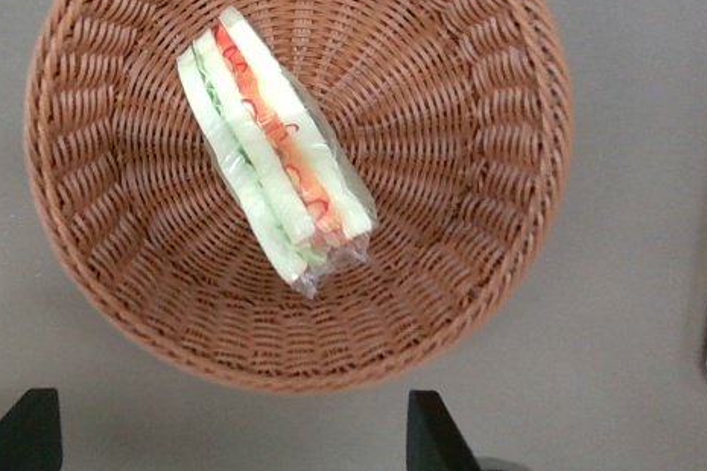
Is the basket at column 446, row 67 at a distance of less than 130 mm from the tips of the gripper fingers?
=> No.
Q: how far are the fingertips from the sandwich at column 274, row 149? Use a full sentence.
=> The separation between the fingertips and the sandwich at column 274, row 149 measures 0.134 m.
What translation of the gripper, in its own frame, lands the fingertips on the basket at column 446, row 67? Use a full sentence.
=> The fingertips will meet the basket at column 446, row 67 after a gripper-frame move of 0.108 m right, 0.104 m up and 0.196 m forward.
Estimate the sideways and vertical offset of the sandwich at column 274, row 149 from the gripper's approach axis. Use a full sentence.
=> The sideways and vertical offset from the gripper's axis to the sandwich at column 274, row 149 is 0.009 m right and 0.061 m up.
